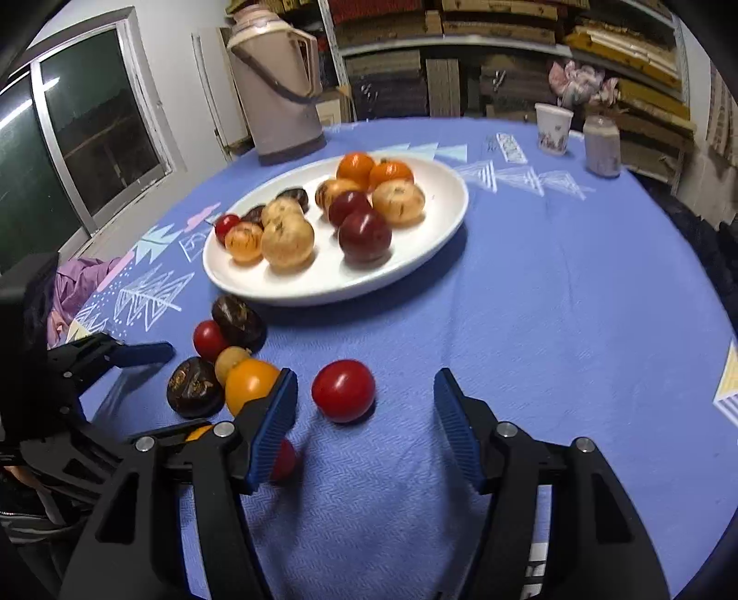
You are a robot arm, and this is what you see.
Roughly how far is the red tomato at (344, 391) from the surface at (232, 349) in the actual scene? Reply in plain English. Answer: Best guess: 7.8 centimetres.
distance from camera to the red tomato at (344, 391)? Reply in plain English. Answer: Somewhere near 13.2 centimetres.
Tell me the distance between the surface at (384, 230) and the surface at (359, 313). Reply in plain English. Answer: Close to 6.3 centimetres.
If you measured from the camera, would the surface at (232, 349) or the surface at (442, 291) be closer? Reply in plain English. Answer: The surface at (232, 349) sits closer.
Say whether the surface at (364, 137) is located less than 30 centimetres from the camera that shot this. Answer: no
